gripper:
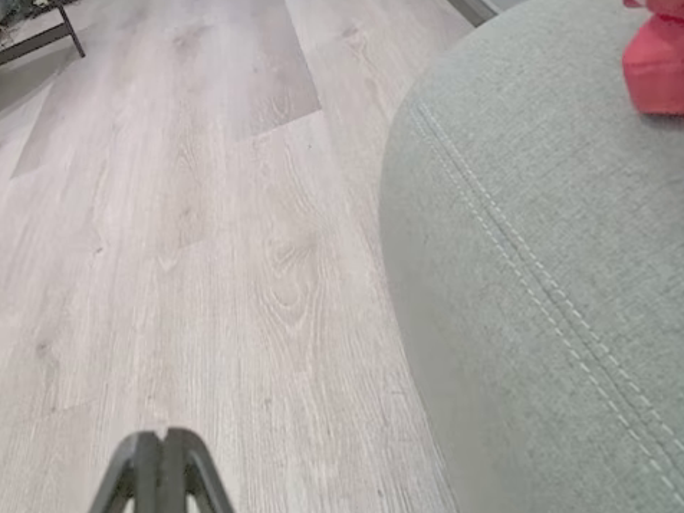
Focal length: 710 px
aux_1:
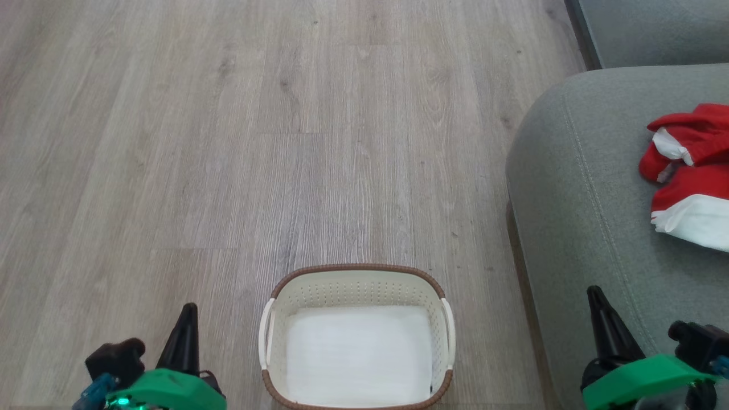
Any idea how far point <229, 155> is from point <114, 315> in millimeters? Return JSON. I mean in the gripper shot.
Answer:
{"value_mm": 428}
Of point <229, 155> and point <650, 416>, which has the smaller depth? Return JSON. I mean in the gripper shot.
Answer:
{"value": "point <650, 416>"}
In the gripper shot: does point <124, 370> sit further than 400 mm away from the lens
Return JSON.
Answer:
{"value": true}
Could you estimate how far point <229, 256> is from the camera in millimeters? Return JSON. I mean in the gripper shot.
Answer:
{"value_mm": 1041}
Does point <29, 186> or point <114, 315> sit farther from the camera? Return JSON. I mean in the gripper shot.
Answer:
{"value": "point <29, 186>"}
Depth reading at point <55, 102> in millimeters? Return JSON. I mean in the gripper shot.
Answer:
{"value_mm": 1960}
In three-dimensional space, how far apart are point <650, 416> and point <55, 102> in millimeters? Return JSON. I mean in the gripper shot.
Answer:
{"value_mm": 1995}
